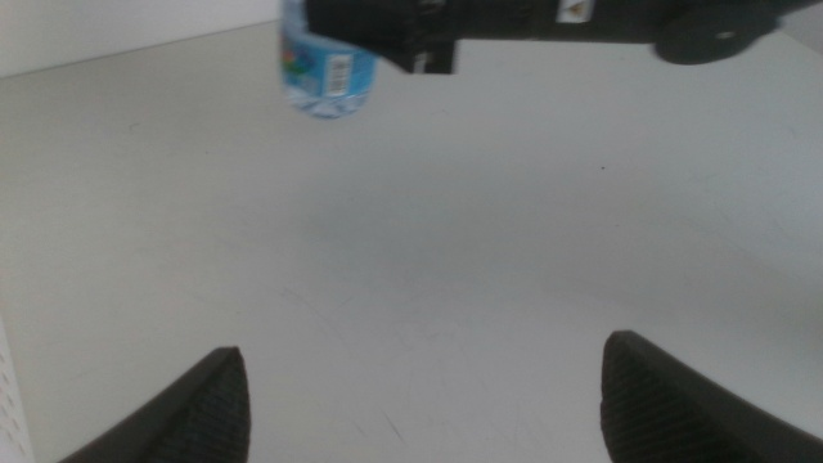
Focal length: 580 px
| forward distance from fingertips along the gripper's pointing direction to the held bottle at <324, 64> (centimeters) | 26.2 |
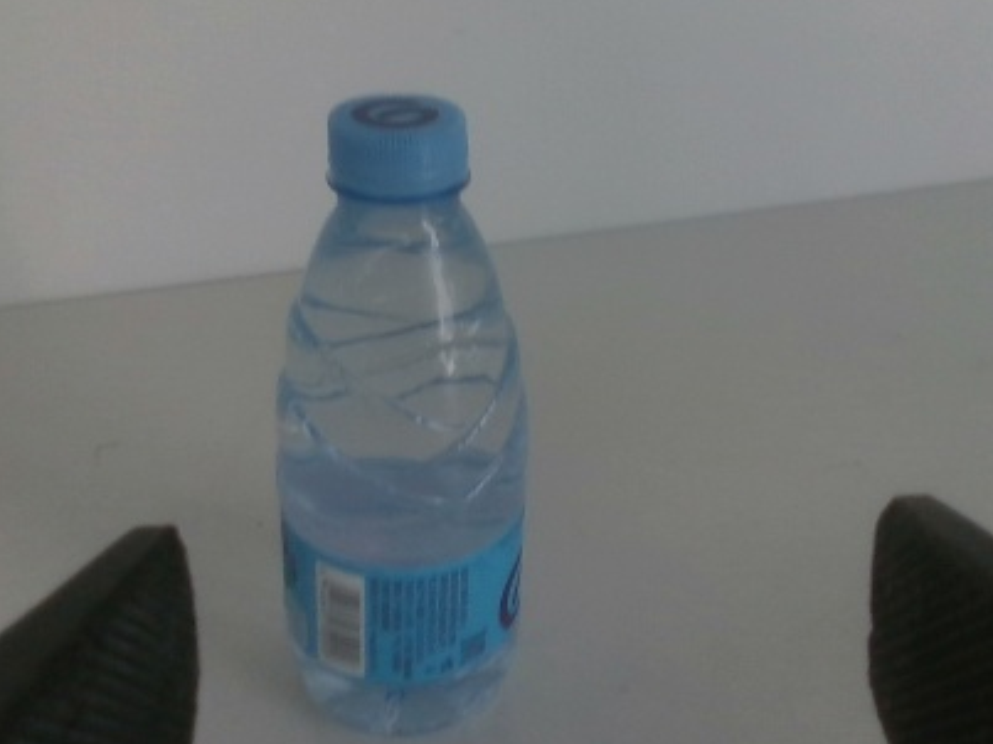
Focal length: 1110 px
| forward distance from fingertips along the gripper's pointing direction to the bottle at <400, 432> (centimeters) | 14.3 |
